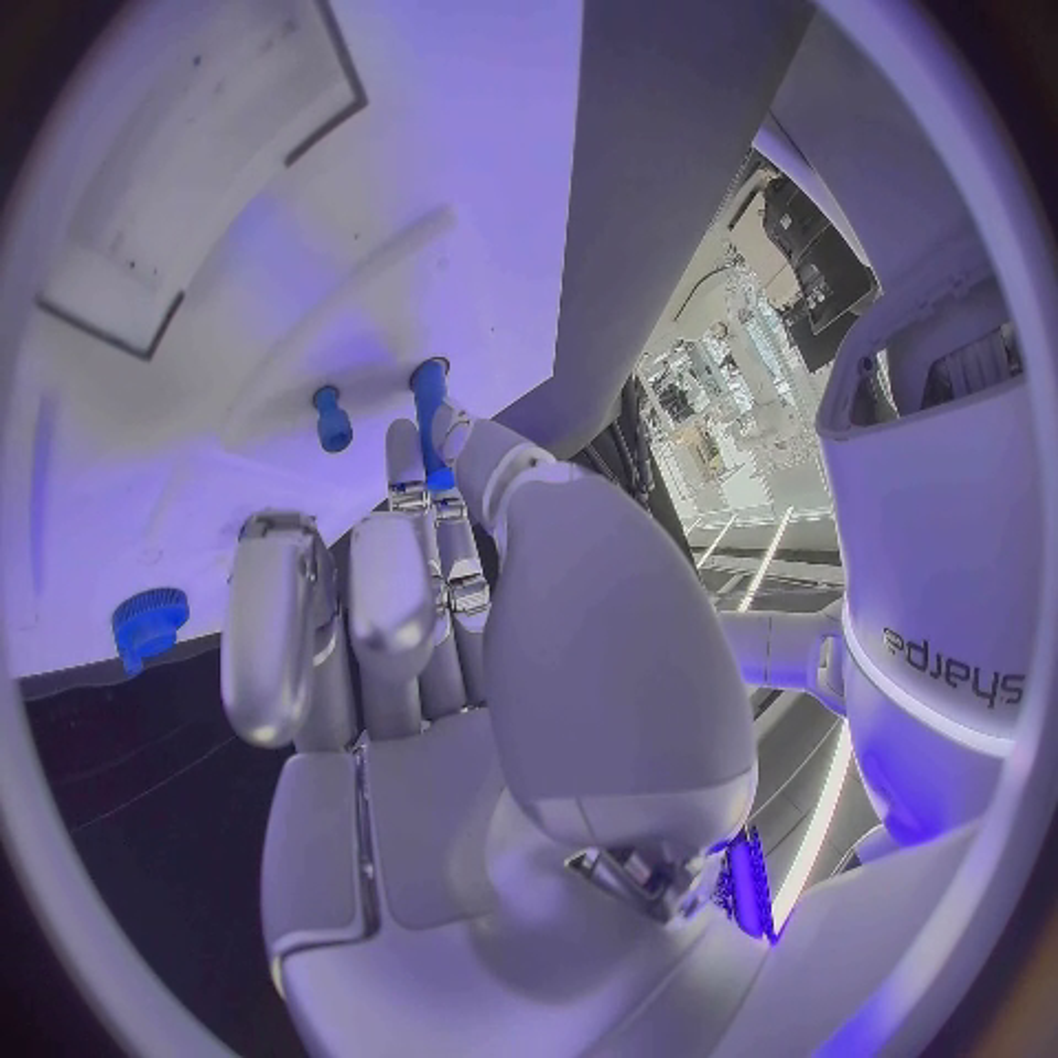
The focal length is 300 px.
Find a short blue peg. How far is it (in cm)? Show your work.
Location: (331, 417)
Endpoints: (328, 384), (338, 452)
Apparent size = √((338 − 328)² + (452 − 384)²) = 69 px
True size ≈ 2.4 cm
Depth = focal length × true size / apparent size = 300 × 2.4 / 69 = 10.4 cm
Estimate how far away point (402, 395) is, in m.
0.139
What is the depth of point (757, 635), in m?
0.333
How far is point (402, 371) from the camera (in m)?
0.126
